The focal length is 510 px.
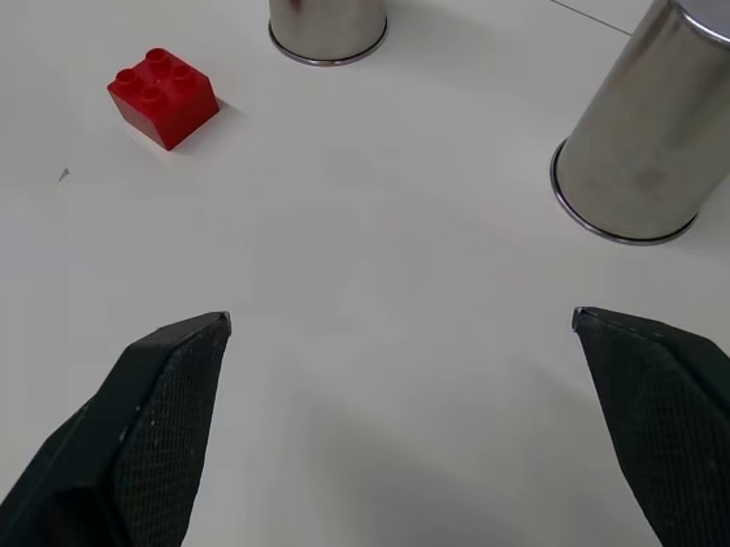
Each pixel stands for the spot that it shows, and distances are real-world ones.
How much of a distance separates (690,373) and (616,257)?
0.154 m

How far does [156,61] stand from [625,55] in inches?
7.32

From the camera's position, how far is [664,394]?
7.5cm

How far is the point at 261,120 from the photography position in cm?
24.5

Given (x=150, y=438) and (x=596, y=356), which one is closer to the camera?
(x=150, y=438)

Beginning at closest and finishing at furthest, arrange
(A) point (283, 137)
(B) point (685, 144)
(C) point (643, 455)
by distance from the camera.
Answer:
(C) point (643, 455)
(B) point (685, 144)
(A) point (283, 137)

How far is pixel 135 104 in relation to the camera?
0.217 metres

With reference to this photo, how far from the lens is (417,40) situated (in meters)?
0.270

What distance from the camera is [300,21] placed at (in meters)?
0.241

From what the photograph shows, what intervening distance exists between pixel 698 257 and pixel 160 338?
0.712 ft

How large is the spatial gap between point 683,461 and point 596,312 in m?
0.035

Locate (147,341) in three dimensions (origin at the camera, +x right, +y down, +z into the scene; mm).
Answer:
(-34, 11, 79)

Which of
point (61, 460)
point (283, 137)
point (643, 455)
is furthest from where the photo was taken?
point (283, 137)

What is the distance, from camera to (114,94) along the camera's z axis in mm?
218

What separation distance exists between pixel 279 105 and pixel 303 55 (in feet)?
0.106

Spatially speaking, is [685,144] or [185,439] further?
[685,144]

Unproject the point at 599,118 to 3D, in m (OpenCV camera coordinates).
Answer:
(0.086, -0.057, 0.190)

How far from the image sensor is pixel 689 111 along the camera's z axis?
0.162 meters

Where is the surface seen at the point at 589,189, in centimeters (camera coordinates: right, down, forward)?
(9.0, -3.4, 20.7)

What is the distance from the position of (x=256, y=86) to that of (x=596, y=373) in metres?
0.216

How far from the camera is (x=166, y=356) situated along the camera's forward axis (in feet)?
0.240

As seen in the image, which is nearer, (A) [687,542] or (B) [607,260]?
(A) [687,542]

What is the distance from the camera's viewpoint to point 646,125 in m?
0.174
